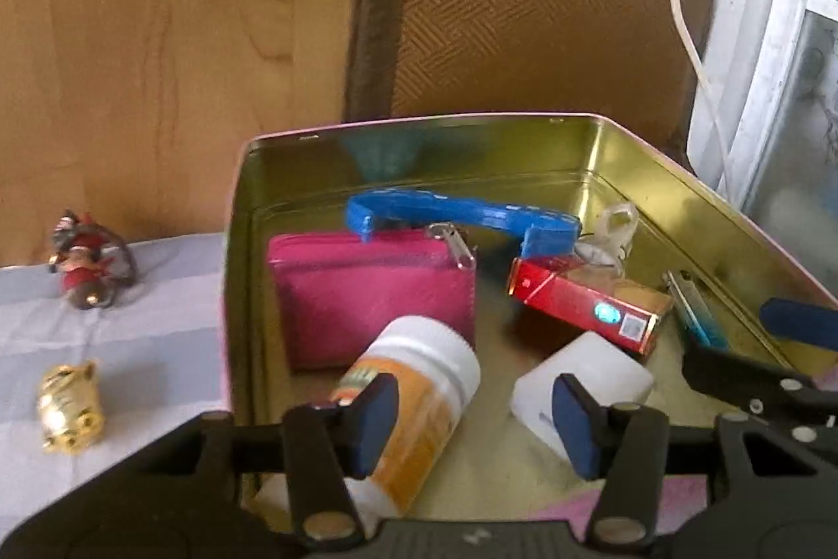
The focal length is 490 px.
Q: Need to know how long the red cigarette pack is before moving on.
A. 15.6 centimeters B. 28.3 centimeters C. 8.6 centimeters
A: C
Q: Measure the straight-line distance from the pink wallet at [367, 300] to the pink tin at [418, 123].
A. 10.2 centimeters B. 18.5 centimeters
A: B
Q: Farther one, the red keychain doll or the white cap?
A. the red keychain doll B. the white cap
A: A
